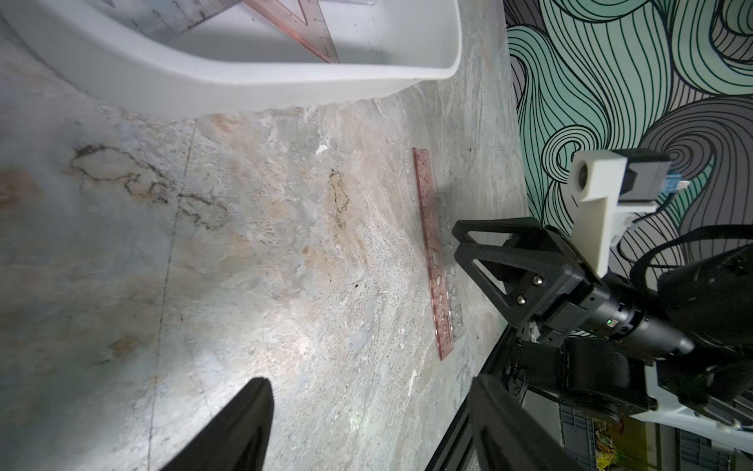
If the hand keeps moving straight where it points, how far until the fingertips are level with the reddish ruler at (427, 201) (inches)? It's 8.1 inches.
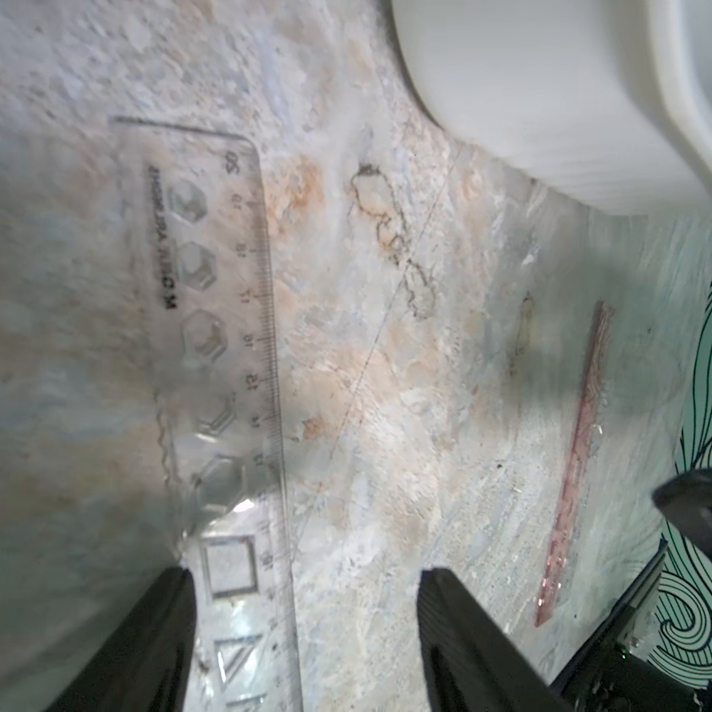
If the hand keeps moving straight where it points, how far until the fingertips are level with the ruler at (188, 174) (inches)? It's 1.2 inches.
